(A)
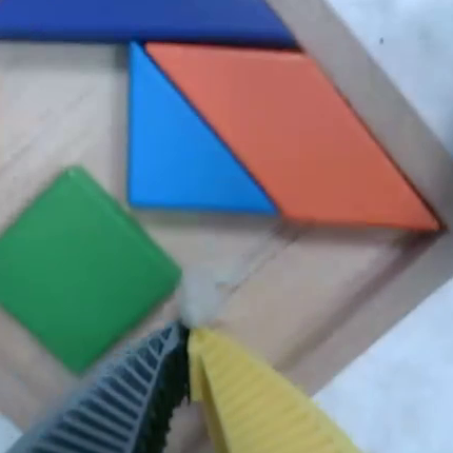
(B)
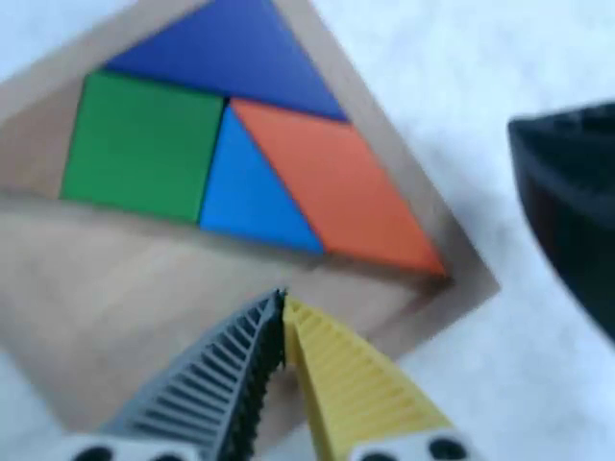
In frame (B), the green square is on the left.
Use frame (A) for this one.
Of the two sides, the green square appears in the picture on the left.
